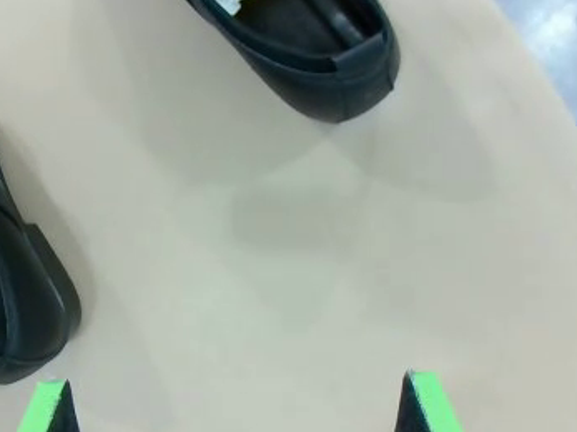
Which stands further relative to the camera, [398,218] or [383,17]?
[398,218]

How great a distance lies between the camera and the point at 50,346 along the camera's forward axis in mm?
315

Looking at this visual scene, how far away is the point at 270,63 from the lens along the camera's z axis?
0.265 m

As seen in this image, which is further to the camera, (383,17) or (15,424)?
(15,424)

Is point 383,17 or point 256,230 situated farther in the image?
point 256,230

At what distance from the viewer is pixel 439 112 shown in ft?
1.130

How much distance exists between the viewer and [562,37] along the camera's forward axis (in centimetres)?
120.5

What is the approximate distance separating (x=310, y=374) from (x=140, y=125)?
182 millimetres

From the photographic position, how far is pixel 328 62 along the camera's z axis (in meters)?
0.253

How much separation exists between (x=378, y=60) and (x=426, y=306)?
6.37 inches

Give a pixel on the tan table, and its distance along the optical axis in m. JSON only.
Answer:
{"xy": [246, 240], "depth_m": 0.353}

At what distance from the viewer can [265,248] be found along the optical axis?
353 millimetres

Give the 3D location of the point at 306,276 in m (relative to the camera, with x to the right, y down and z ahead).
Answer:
(0.011, 0.036, 0.354)

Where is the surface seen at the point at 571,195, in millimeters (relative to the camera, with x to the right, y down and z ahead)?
(175, -13, 345)

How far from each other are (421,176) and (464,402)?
0.144 meters

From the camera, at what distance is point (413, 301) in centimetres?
35.3

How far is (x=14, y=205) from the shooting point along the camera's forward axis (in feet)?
1.100

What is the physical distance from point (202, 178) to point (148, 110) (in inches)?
2.06
